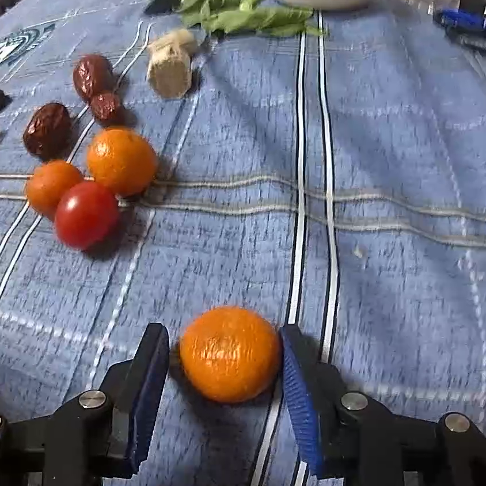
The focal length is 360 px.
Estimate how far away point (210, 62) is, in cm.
22.7
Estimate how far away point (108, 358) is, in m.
0.128
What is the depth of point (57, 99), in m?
0.237
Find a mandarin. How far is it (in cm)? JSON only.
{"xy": [228, 354], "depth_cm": 10.0}
